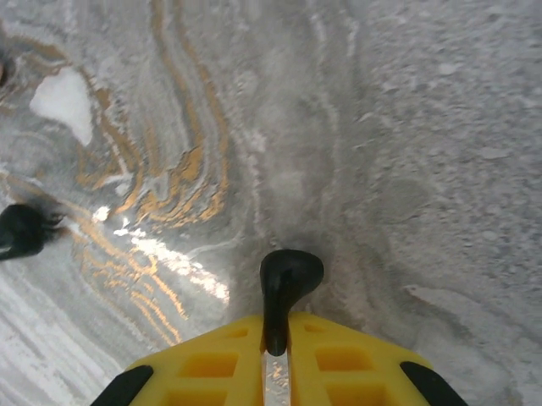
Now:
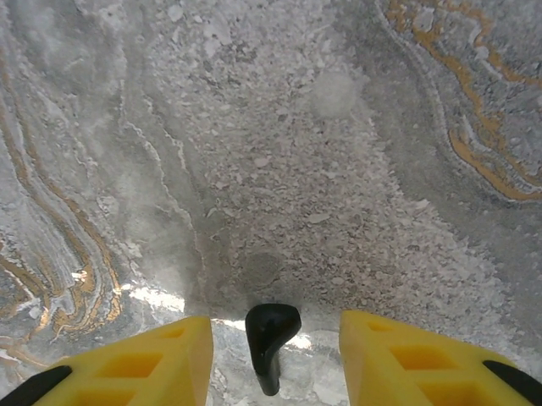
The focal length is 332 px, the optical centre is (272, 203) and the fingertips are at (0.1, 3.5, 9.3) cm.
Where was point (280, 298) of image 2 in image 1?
[412, 239]
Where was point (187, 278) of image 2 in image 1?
[310, 190]
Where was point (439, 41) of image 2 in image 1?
out of view
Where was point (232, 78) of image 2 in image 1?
out of view
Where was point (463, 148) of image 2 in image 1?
out of view
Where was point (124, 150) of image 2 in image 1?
[284, 19]
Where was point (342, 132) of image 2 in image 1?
out of view
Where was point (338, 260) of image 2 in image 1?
[499, 211]
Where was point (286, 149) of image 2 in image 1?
[484, 59]
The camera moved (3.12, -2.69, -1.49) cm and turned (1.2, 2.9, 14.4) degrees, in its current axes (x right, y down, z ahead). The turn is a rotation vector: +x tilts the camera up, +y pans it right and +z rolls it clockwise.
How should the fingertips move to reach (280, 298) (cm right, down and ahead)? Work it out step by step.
Same point in image 1: (412, 239)
Lens distortion: small
With the camera's turn undone = (412, 239) rotated by (-1.2, -2.9, -14.4) degrees = (398, 212)
Shift in x = 398 - 280 = 118 px
Pixels from centre = 398 - 272 = 126 px
Depth = (focal length * move right - pixels from centre * move ahead) / shift = (332 * 3.12 - 126 * (-1.49)) / 118 = (1035.84 - (-187.74)) / 118 = 1223.58 / 118 = 10.4 cm
Right of the camera = (x - centre x) * depth / focal length = (280 - 272) * 10.4 / 332 = 0.3 cm
Down from the camera = (y - centre y) * depth / focal length = (298 - 203) * 10.4 / 332 = 3.0 cm
From the fingertips = (right, down, depth) - fingertips = (0.3, 3.0, 10.4) - (0.1, 3.5, 9.3) = (0.2, -0.5, 1.1) cm
Between the fingers? maybe
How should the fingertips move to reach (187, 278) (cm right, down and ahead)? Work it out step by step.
Same point in image 1: (310, 190)
Lens distortion: small
With the camera's turn undone = (310, 190) rotated by (-1.2, -2.9, -14.4) degrees = (290, 190)
Shift in x = 290 - 187 = 103 px
Pixels from centre = 290 - 272 = 18 px
Depth = (focal length * move right - pixels from centre * move ahead) / shift = (332 * 3.12 - 18 * (-1.49)) / 103 = (1035.84 - (-26.82)) / 103 = 1062.66 / 103 = 10.3 cm
Right of the camera = (x - centre x) * depth / focal length = (187 - 272) * 10.3 / 332 = -2.6 cm
Down from the camera = (y - centre y) * depth / focal length = (278 - 203) * 10.3 / 332 = 2.3 cm
From the fingertips = (right, down, depth) - fingertips = (-2.6, 2.3, 10.3) - (0.1, 3.5, 9.3) = (-2.7, -1.2, 1.0) cm
Between the fingers? maybe
